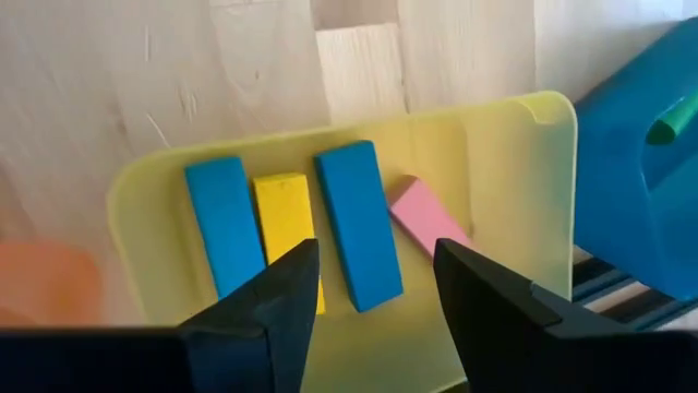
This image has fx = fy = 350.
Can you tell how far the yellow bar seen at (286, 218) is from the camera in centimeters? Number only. 17.2
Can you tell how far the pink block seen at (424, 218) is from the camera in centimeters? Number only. 20.5
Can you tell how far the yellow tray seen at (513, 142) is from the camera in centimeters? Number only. 22.8
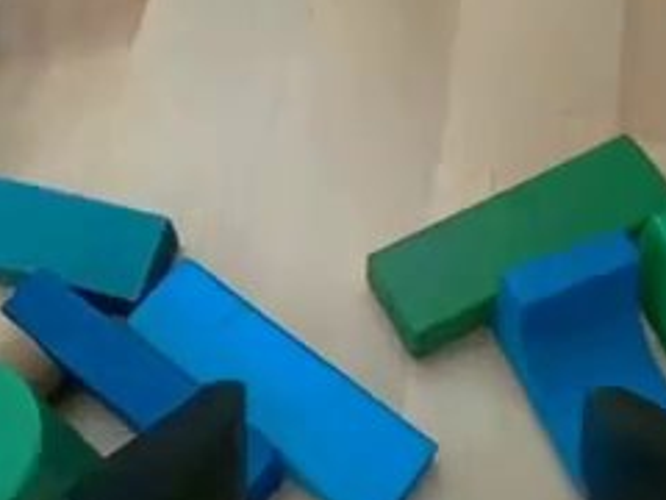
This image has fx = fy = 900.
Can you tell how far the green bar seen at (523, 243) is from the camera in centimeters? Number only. 21.6
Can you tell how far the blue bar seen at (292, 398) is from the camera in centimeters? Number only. 20.1
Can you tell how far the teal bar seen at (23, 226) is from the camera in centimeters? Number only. 22.4
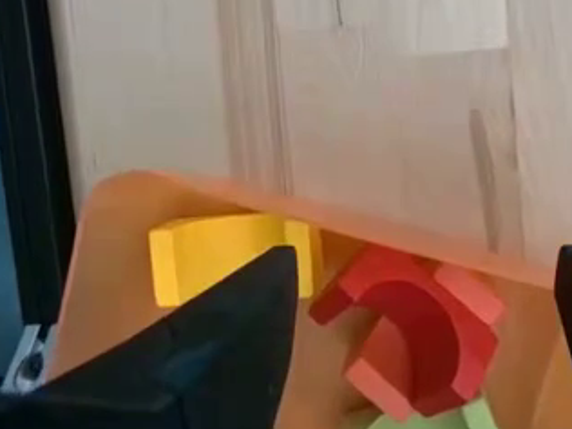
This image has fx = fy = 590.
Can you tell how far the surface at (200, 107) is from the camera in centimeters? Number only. 25.2
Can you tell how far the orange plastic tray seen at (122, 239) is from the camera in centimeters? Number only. 21.6
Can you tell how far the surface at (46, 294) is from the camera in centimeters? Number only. 27.7
